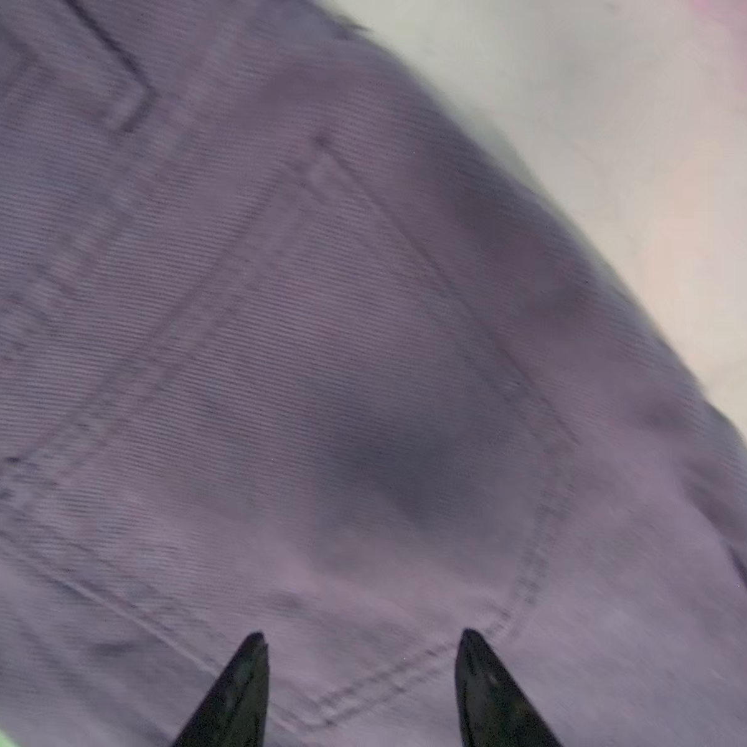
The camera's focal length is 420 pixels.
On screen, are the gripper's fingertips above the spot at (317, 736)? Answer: Yes.
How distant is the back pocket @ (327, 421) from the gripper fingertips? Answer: 5.6 cm from the fingertips.
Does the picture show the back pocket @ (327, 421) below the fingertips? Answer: No.
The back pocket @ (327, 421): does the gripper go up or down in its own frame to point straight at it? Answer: The gripper should go up.
